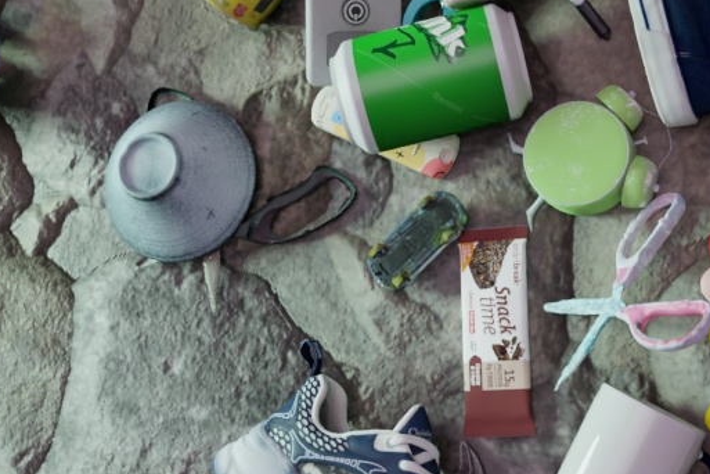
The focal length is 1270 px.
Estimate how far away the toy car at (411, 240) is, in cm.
97.8
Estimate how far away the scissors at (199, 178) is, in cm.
104.7
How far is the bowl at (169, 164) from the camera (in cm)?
102.2
